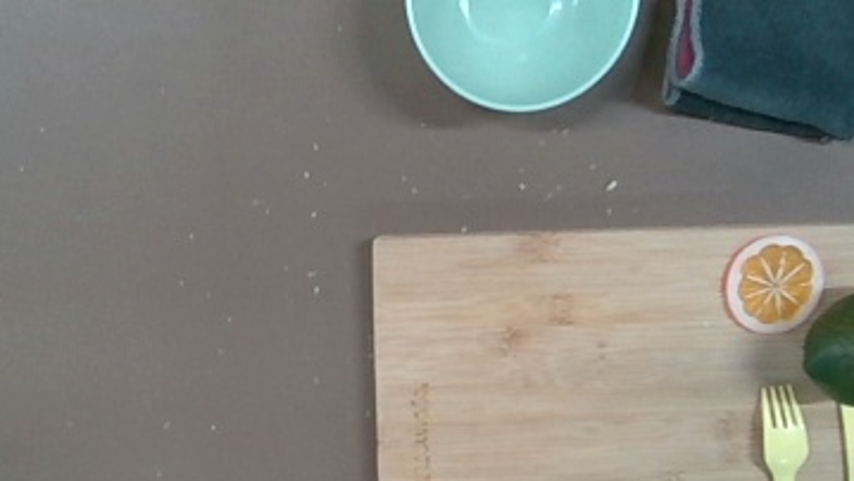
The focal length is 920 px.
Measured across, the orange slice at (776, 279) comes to 5.6 centimetres.
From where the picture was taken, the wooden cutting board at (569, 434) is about 55.5 centimetres away.
